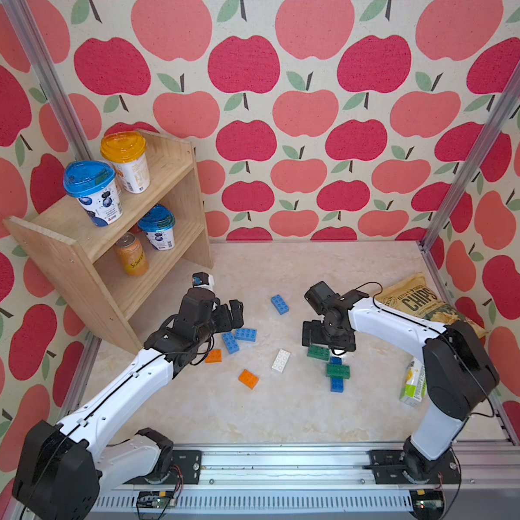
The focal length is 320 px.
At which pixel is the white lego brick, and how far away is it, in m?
(280, 364), 0.904 m
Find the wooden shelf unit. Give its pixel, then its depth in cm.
(117, 275), 85.8 cm
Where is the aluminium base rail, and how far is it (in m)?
(313, 478), 0.748 m
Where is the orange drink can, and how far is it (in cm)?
(132, 256), 79.9 cm
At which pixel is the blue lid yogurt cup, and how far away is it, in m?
(94, 182), 0.597 m
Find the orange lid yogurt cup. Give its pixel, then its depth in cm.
(125, 148), 66.3 cm
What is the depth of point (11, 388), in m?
0.702
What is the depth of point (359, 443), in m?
0.797
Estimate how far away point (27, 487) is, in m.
0.418
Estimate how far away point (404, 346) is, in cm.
55.3
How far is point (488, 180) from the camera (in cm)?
95.4
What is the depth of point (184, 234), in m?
0.963
